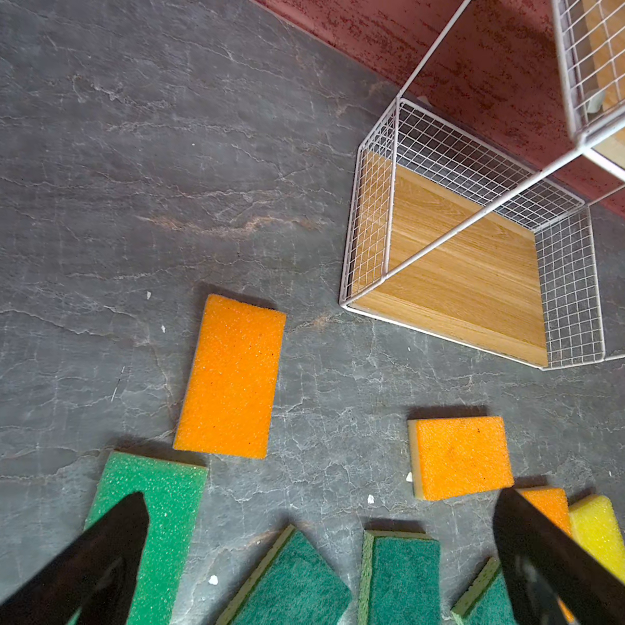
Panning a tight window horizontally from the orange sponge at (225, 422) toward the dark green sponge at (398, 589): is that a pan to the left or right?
right

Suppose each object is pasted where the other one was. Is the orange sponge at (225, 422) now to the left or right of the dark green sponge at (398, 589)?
right

